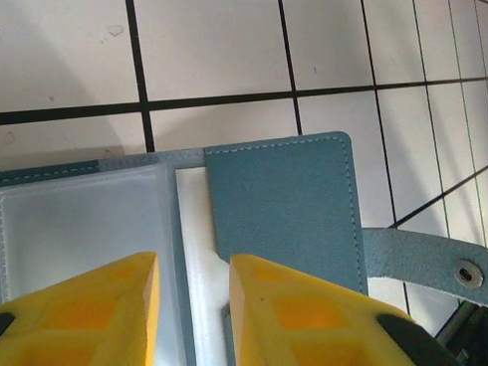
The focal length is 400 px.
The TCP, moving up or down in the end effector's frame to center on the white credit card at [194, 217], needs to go 0.9in down.
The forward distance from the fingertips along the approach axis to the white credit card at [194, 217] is 2.0in.
